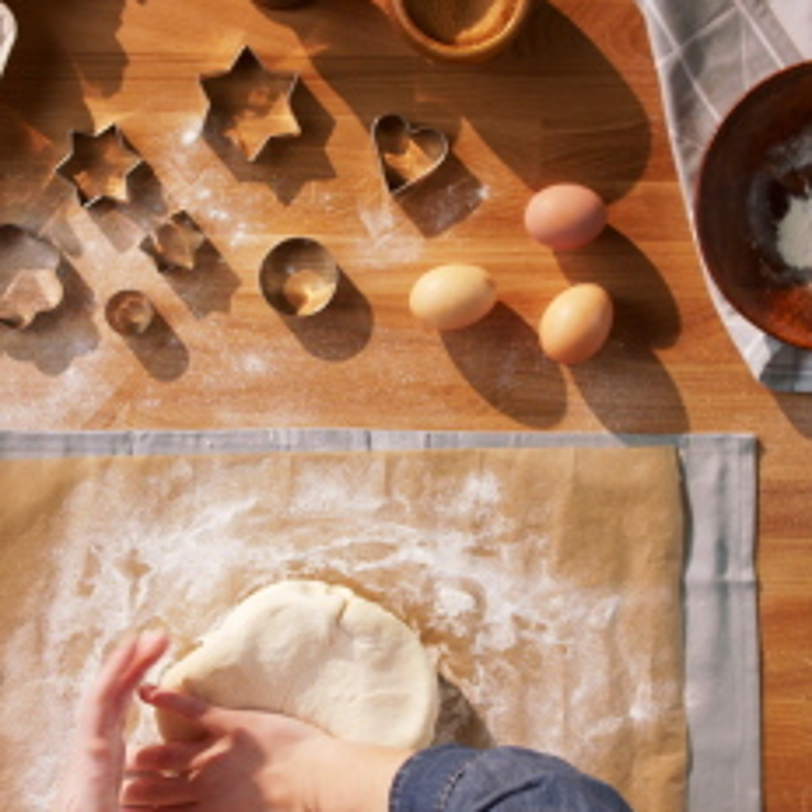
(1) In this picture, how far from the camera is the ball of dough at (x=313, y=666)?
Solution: 101.8 cm.
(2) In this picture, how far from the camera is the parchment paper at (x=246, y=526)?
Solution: 104.4 cm.
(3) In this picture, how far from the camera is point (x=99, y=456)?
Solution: 104.1 cm.
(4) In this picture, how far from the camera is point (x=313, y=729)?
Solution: 102.2 cm.
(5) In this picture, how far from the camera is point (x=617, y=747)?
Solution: 103.9 cm.
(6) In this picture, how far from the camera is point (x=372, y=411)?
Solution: 105.0 cm.
